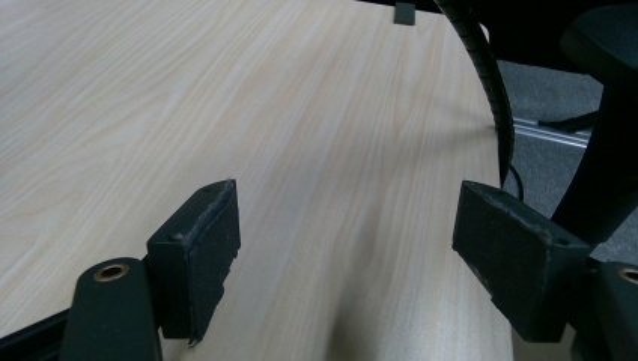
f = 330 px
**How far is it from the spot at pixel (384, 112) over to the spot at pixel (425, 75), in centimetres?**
6.1 centimetres.

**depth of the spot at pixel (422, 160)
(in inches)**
8.2 inches.

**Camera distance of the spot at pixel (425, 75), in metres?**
0.266 metres.

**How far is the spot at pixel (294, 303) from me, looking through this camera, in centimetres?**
14.9 centimetres.

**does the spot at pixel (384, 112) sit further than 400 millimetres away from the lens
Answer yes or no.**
No.

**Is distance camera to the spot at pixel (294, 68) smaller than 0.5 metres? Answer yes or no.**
Yes.

